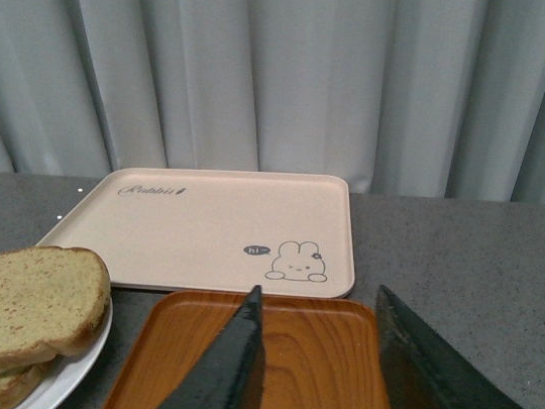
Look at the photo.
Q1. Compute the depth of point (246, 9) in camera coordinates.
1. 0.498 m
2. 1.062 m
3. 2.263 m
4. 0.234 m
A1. 1

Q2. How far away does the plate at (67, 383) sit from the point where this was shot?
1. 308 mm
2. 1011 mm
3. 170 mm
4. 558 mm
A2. 1

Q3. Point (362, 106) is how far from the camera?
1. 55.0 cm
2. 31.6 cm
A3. 1

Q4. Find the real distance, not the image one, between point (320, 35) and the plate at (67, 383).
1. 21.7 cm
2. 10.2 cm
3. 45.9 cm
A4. 3

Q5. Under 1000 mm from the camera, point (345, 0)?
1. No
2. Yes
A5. 2

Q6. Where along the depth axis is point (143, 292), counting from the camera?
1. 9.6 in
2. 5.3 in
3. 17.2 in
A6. 3

